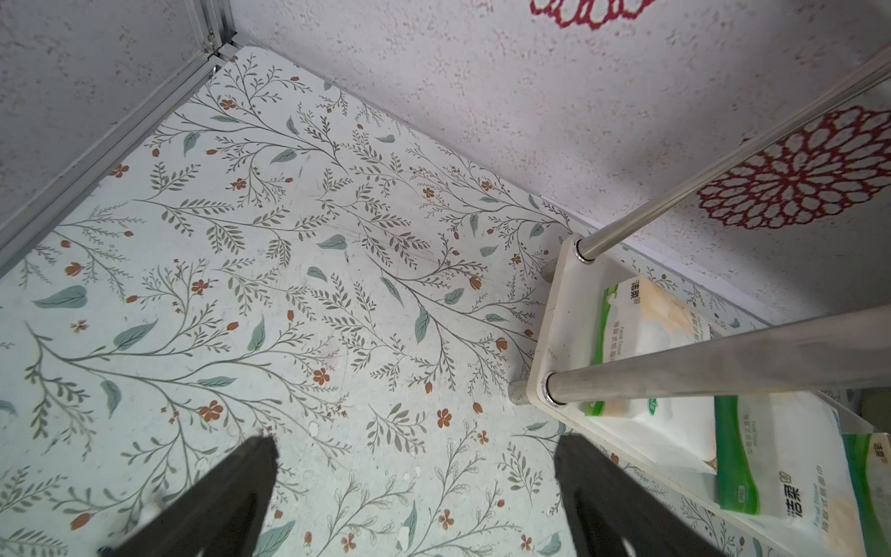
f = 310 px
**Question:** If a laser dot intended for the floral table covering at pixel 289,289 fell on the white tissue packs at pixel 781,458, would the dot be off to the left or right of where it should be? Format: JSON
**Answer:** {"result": "right"}

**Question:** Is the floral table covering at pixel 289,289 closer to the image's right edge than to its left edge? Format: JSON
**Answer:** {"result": "no"}

